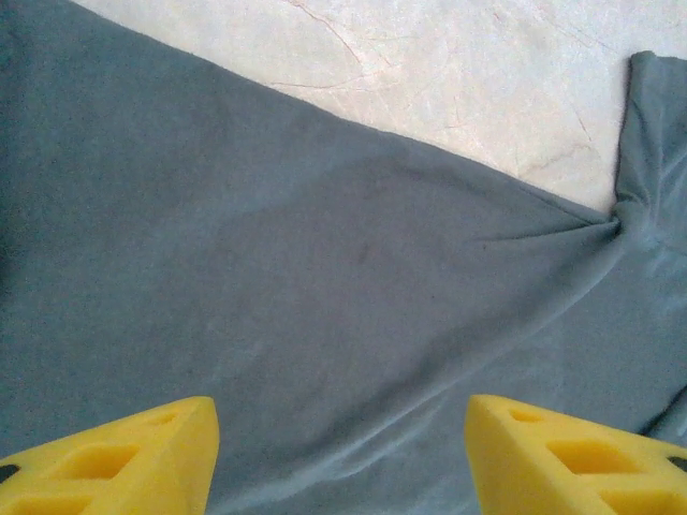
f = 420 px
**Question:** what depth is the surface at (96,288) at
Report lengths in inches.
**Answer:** 6.7 inches from the camera.

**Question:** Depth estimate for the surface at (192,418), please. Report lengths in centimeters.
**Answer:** Around 7.9 centimeters.

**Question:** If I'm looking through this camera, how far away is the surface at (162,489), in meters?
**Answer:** About 0.067 meters from the camera.

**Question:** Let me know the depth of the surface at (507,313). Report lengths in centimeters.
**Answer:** Around 25.3 centimeters.

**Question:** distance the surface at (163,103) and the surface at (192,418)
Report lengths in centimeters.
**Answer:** Estimated: 14.7 centimeters.

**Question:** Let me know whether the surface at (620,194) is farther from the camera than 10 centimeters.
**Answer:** yes

